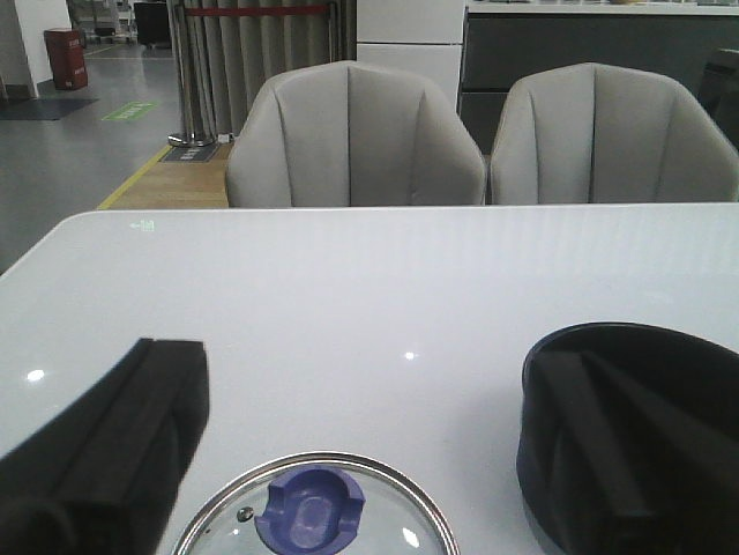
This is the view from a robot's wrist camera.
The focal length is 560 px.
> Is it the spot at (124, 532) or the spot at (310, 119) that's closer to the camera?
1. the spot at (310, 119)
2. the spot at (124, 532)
2
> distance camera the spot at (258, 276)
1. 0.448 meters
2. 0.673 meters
2
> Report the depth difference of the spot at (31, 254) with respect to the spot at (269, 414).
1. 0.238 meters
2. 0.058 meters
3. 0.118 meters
1
